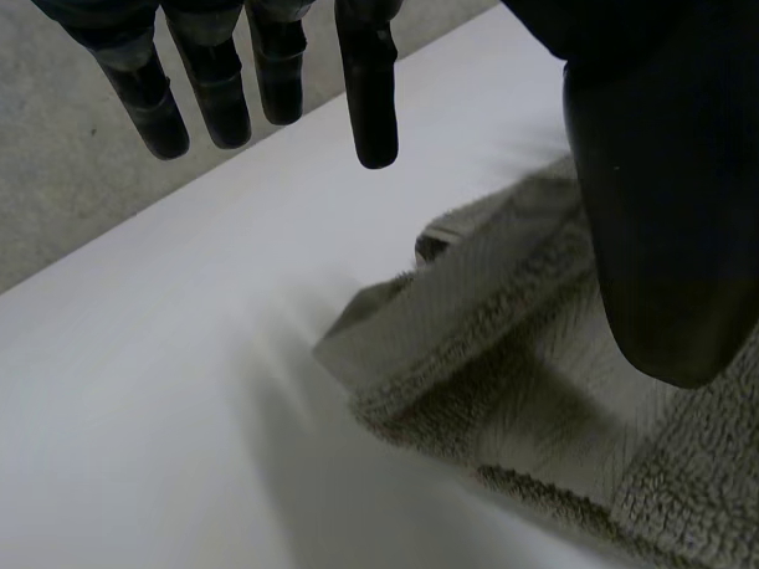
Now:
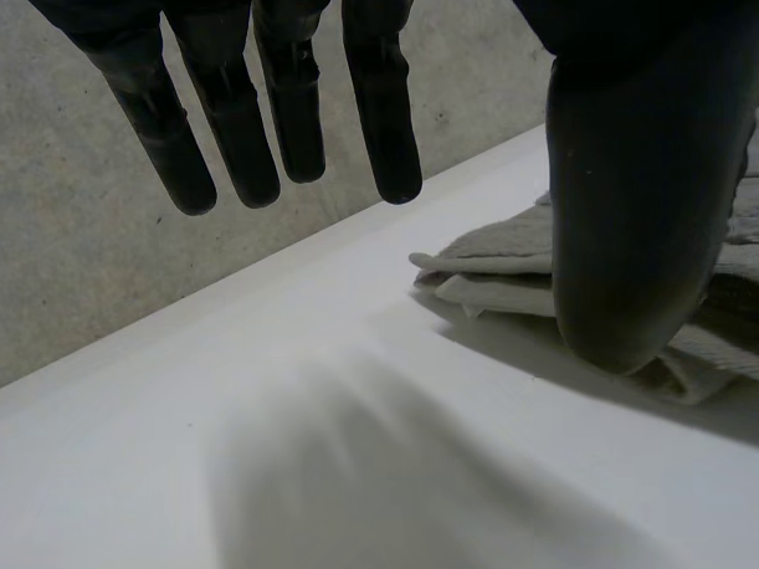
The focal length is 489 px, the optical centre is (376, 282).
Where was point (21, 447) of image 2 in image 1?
[4, 402]
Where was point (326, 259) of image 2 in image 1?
[285, 177]
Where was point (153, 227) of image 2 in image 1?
[88, 141]
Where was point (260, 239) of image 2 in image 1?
[209, 145]
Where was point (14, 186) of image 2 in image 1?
out of view
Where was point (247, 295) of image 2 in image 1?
[207, 219]
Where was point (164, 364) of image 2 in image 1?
[134, 307]
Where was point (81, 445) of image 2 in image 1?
[69, 404]
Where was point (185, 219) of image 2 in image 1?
[123, 128]
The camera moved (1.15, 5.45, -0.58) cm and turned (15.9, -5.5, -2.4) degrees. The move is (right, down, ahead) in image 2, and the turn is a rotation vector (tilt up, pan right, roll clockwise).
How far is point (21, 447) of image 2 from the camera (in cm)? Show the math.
Match in image 1: (4, 402)
Lens distortion: small
Without the rotation = (4, 402) rotated by (-15.9, 5.5, 2.4) degrees = (32, 530)
Disparity in y = 530 - 447 = 83 px
Pixels from centre = 530 - 282 = 248 px
Depth = (focal length × move down - pixels from centre × move ahead) / disparity = (489 × 5.45 - 248 × (-0.58)) / 83 = (2665.05 - (-143.84)) / 83 = 2808.89 / 83 = 33.8 cm
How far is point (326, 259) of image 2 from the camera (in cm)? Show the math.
Match in image 1: (285, 177)
Lens distortion: small
Without the rotation = (285, 177) rotated by (-15.9, 5.5, 2.4) degrees = (336, 312)
Disparity in y = 312 - 259 = 53 px
Pixels from centre = 312 - 282 = 30 px
Depth = (focal length × move down - pixels from centre × move ahead) / disparity = (489 × 5.45 - 30 × (-0.58)) / 53 = (2665.05 - (-17.4)) / 53 = 2682.45 / 53 = 50.6 cm
